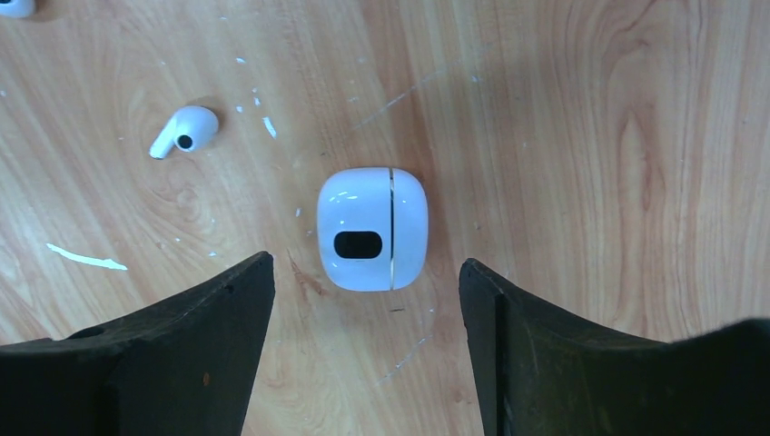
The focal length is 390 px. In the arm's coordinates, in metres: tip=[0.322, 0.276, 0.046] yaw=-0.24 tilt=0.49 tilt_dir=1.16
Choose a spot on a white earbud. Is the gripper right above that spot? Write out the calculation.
White earbud: at (191, 127)
Spot straight below the gripper: (364, 255)
Gap right in the picture ≈ -0.062 m
Gap up in the picture ≈ 0.051 m
Picture right, in the arm's axes = (cos(yaw), sin(yaw)) = (cos(-0.24), sin(-0.24)) = (0.971, -0.238)
Picture up, in the arm's axes = (-sin(yaw), cos(yaw)) = (0.238, 0.971)
Move = gap right × picture right + gap up × picture up = -0.062 × (0.971, -0.238) + 0.051 × (0.238, 0.971) = (-0.048, 0.064) m
Goal = tip + move = (0.322, 0.276) + (-0.048, 0.064) = (0.274, 0.340) m
Length of the move = √((-0.048)² + 0.064²) = 0.080 m
Lined up (within 0.02 m)? 0.080 ≥ 0.02, so no
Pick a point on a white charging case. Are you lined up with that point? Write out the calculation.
White charging case: at (372, 202)
Spot straight below the gripper: (364, 255)
Gap right in the picture ≈ 0.004 m
Gap up in the picture ≈ 0.022 m
Picture right, in the arm's axes = (cos(yaw), sin(yaw)) = (cos(-0.24), sin(-0.24)) = (0.971, -0.238)
Picture up, in the arm's axes = (-sin(yaw), cos(yaw)) = (0.238, 0.971)
Move = gap right × picture right + gap up × picture up = 0.004 × (0.971, -0.238) + 0.022 × (0.238, 0.971) = (0.009, 0.020) m
Goal = tip + move = (0.322, 0.276) + (0.009, 0.020) = (0.331, 0.296) m
Length of the move = √(0.009² + 0.020²) = 0.022 m
Lined up (within 0.02 m)? 0.022 ≥ 0.02, so no
